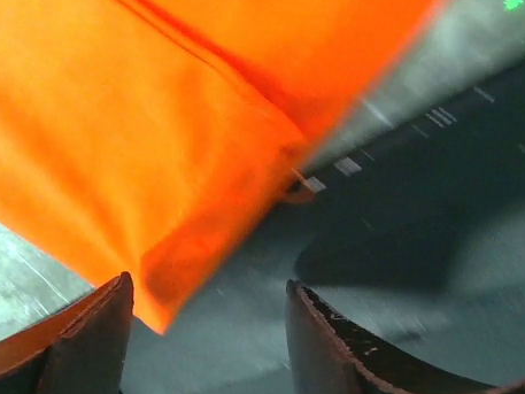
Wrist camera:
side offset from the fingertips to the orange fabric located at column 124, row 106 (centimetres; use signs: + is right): -2.4
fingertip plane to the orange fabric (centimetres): 3.2
